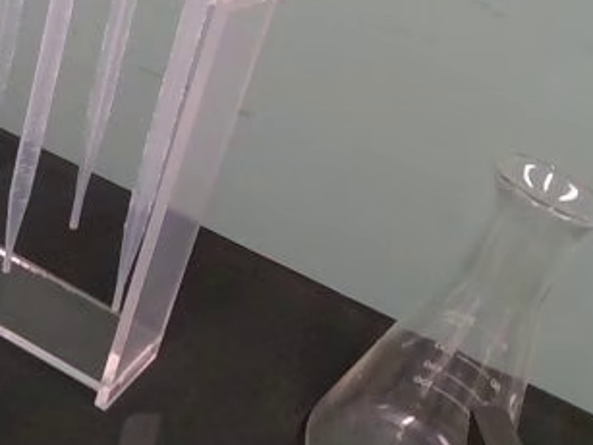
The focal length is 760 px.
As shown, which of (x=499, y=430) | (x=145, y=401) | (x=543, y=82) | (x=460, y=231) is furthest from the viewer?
(x=460, y=231)

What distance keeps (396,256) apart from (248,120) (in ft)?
0.60

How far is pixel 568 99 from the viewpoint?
605 millimetres

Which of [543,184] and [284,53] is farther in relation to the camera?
[284,53]

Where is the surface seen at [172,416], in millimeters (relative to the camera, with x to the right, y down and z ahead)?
(-52, 81, 322)

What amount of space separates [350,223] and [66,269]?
0.37 meters

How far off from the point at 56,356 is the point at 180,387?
0.06m

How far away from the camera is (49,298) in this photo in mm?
349

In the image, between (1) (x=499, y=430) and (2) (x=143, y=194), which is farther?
(2) (x=143, y=194)

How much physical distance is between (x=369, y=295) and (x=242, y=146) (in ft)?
0.60

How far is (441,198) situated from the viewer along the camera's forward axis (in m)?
0.67

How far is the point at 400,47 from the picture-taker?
0.64m

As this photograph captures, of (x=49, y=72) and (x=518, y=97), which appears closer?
(x=49, y=72)

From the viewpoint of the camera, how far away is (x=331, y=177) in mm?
695

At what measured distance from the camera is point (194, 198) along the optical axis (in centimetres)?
28.9

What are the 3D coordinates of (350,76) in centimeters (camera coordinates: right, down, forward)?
(4.7, -12.8, 66.0)

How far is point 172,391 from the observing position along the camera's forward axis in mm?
333

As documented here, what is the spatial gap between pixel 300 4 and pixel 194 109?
0.43 meters

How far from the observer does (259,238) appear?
0.74m

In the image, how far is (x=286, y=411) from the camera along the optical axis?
1.145 feet

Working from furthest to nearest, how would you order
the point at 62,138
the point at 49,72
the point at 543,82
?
1. the point at 62,138
2. the point at 543,82
3. the point at 49,72

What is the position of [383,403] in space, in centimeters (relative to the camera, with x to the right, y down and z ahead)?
(3.3, 6.9, 29.9)

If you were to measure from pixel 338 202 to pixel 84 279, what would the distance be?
35.9 cm
